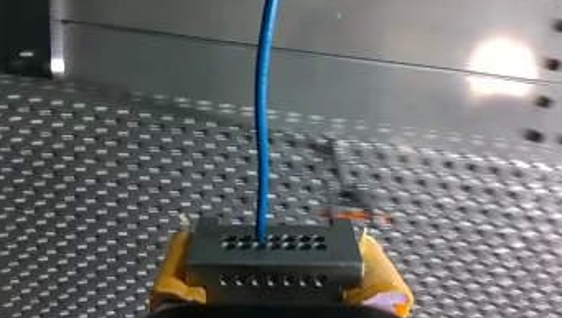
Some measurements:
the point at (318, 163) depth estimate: 45.0 cm
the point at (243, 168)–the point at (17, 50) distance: 22.0 cm
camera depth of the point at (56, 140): 45.4 cm
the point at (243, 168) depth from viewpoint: 45.3 cm
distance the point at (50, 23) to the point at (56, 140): 10.3 cm
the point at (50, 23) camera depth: 42.2 cm
